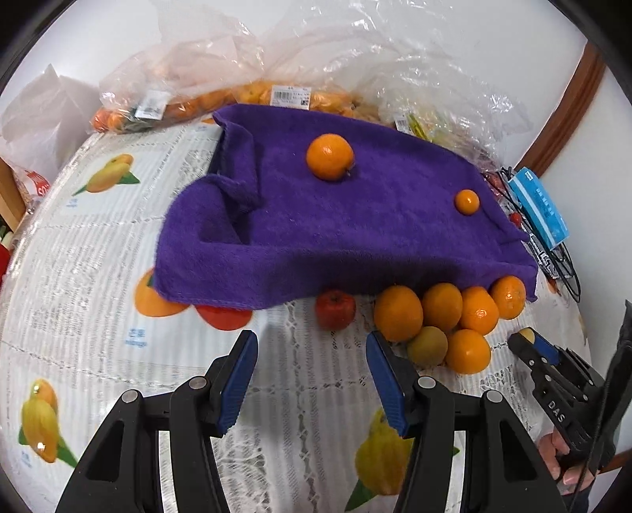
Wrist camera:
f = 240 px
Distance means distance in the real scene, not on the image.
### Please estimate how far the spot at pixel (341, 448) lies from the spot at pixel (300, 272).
Around 10 cm.

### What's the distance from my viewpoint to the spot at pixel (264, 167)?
The depth is 20 cm.

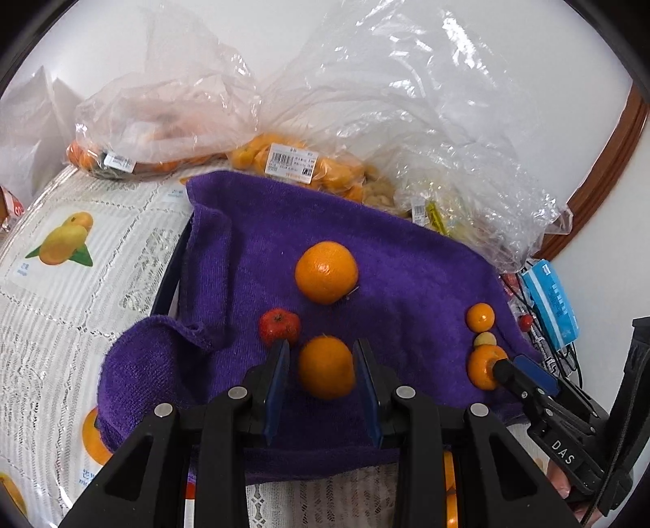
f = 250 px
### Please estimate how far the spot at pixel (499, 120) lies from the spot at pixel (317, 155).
Around 20 cm.

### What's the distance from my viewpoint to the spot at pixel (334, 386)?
The depth is 11 cm.

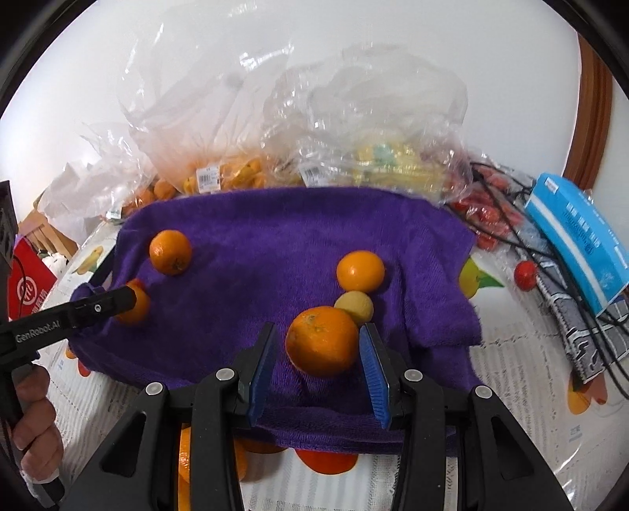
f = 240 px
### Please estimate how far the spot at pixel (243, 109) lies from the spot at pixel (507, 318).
Around 32 cm.

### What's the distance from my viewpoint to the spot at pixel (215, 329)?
The depth is 16 cm.

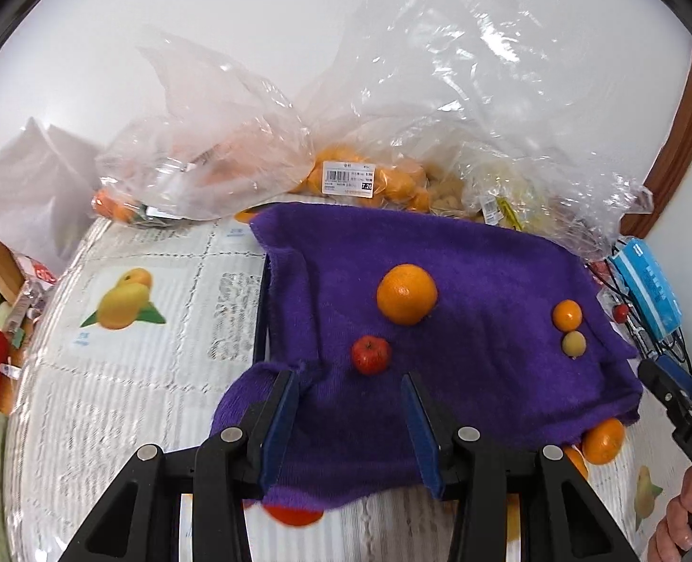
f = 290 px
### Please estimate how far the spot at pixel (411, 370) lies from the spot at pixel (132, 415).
Around 19 cm.

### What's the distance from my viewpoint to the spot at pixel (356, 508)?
The depth is 13 cm.

